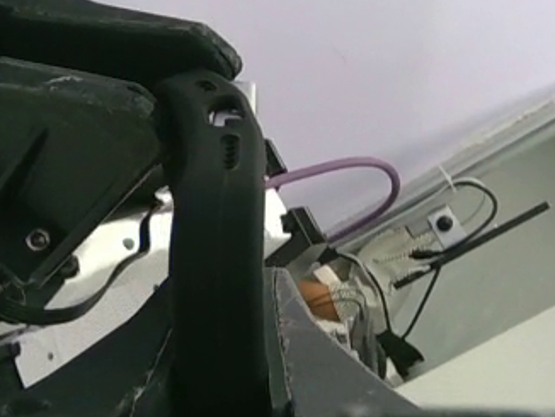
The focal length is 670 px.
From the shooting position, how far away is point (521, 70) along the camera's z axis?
2.990ft

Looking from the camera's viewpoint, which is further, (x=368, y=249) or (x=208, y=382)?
(x=368, y=249)

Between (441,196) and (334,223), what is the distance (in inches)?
6.11

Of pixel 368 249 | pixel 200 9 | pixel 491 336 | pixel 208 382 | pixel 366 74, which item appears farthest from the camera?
pixel 491 336

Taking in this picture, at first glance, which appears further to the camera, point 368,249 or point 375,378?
point 368,249

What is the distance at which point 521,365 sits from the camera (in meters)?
2.609

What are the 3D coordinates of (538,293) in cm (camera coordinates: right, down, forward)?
(108.4, 35.3, 280.6)

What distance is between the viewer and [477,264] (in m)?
3.026

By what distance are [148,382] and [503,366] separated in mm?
2770

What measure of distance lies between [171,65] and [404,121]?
0.808m

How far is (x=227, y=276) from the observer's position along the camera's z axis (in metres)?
0.085

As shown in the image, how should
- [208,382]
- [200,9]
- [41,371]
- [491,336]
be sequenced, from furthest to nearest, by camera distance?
[491,336], [200,9], [41,371], [208,382]

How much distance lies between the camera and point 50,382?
8.2 centimetres

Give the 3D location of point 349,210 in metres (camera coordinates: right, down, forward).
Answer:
(0.104, 0.002, 0.968)

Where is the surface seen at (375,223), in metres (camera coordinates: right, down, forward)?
(0.139, 0.022, 0.963)

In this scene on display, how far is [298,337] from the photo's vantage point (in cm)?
10.0

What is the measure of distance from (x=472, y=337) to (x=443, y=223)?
2016 millimetres

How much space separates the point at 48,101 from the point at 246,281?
7.3cm

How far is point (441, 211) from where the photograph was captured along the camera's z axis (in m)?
0.941

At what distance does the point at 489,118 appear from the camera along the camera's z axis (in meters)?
0.940

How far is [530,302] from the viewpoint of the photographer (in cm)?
280.1

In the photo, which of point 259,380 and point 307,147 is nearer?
point 259,380

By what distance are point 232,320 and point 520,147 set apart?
0.918 m
